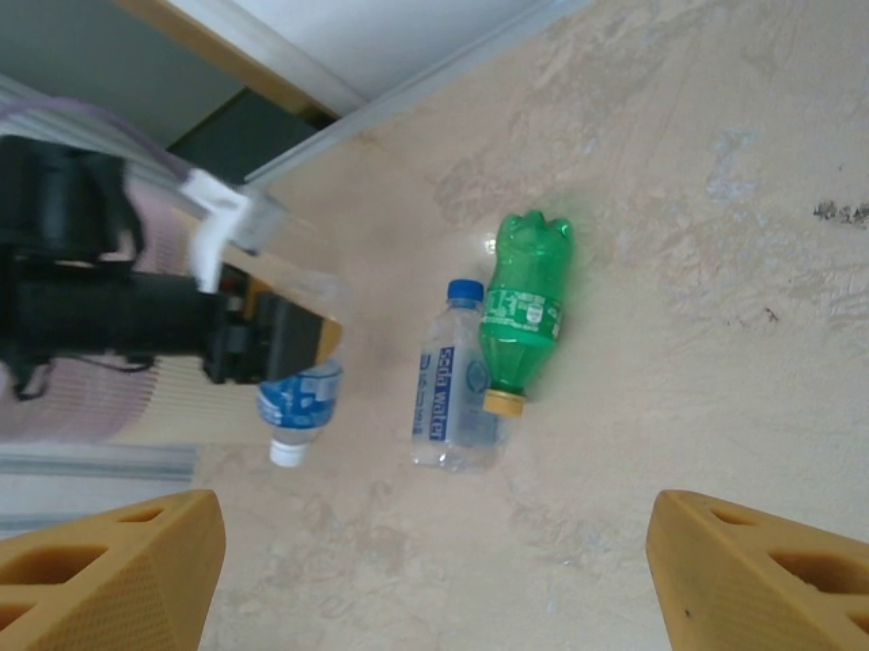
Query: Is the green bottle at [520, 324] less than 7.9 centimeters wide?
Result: yes
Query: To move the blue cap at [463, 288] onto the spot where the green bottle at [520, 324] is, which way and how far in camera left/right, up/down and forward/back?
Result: right 3.9 centimeters, then down 3.1 centimeters, then back 6.3 centimeters
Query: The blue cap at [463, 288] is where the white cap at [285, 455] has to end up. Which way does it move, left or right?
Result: right
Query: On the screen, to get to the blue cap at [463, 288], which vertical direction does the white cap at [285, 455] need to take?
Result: up
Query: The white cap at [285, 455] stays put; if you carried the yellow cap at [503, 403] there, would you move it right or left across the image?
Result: left
